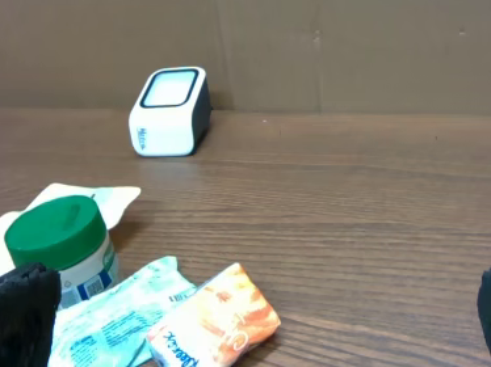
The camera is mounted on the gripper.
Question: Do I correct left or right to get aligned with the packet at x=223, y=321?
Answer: left

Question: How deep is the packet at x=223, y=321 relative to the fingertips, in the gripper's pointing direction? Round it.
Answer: 13 centimeters

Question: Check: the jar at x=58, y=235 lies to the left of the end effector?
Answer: yes

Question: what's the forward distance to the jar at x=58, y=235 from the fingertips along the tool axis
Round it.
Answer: 17 centimeters

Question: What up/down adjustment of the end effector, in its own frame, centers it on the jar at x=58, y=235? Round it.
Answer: 12 centimeters down

